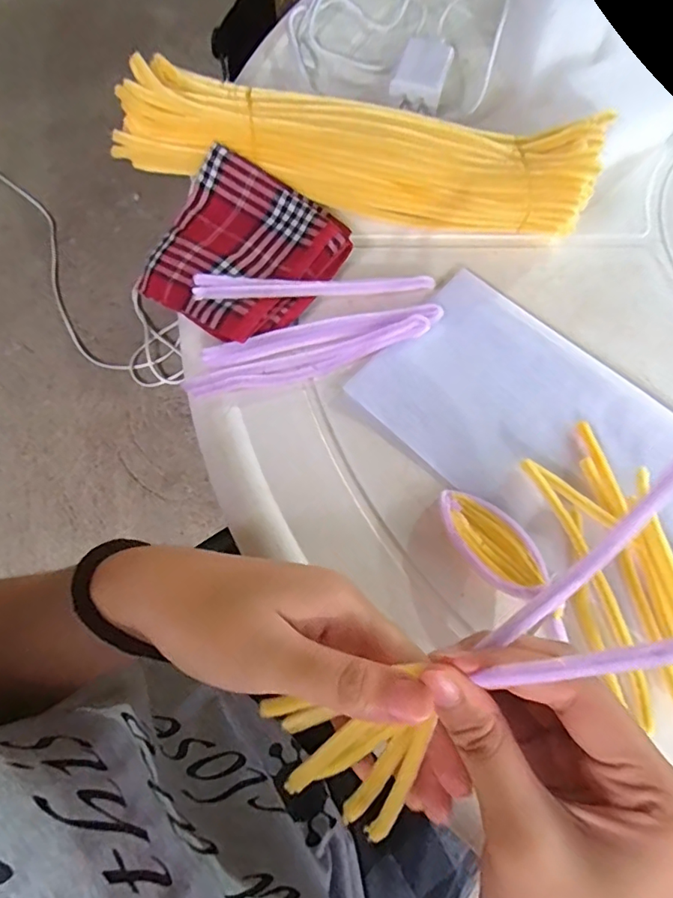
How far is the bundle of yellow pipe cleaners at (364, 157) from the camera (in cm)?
33.1
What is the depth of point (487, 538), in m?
0.265
